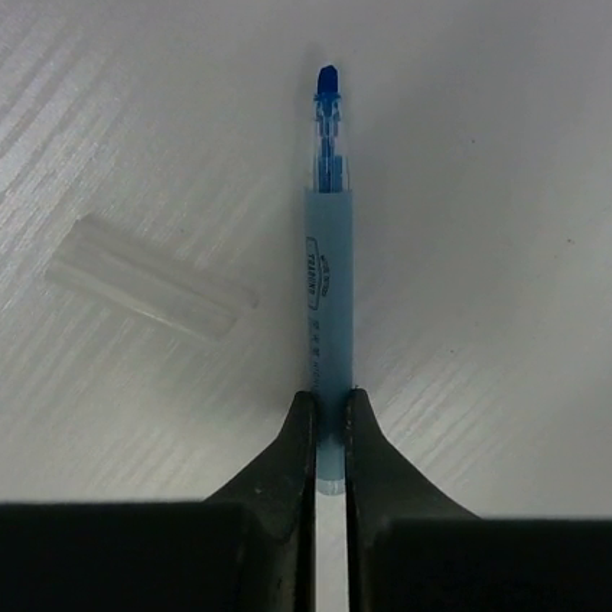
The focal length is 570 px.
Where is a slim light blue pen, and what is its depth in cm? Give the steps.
Location: (326, 227)
Edge pixels: (325, 67), (334, 494)
Span in pixels = sqrt((334 - 325)^2 + (494 - 67)^2) = 427 px
Actual span: about 8.6 cm
Distance = focal length * actual span / span in pixels = 570 * 8.6 / 427 = 11.5 cm
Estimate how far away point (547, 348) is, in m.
0.16
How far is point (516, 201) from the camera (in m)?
0.14
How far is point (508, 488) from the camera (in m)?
0.17
